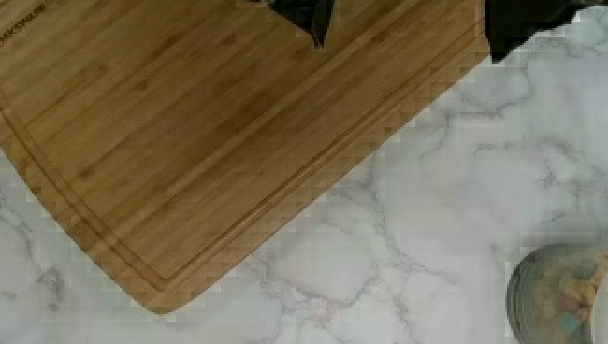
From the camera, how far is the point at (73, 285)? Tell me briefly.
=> The point at (73, 285) appears at a camera distance of 446mm.
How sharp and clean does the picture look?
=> A bit soft, with blocky compression marks
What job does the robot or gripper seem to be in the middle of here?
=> No clear task is under way, as the gripper just seems to be hovering over the work surface without holding anything obvious.
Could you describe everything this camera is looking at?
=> A wooden board with a groove running near its edge lies at an angle on a white surface with grey marble-like veins. In the lower right corner is part of a round, clear container with small tan and bluish pieces inside. Dark, jagged shapes poke in along the top edge.
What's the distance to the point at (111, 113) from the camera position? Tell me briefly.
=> The camera sees the point at (111, 113) at a depth of 445mm.
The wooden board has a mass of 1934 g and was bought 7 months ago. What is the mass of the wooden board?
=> The wooden board has a mass of 1934 g.
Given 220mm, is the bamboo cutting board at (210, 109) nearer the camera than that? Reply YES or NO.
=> NO
